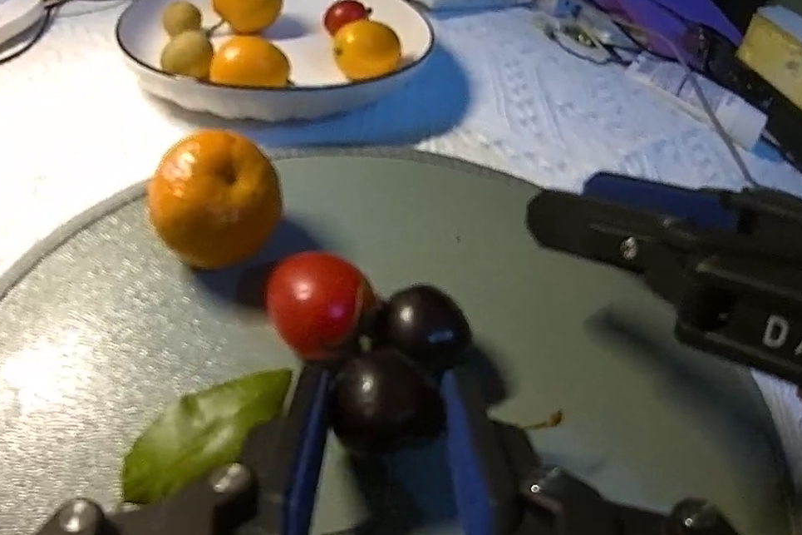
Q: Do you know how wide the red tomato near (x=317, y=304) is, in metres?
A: 0.030 m wide.
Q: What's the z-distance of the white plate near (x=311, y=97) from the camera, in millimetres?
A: Looks like 208 mm.
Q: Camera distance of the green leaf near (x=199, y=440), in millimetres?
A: It's roughly 122 mm from the lens.
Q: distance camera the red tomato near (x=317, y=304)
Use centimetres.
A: Around 13.3 cm.
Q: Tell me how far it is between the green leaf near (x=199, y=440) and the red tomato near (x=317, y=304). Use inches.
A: Approximately 1.9 in.
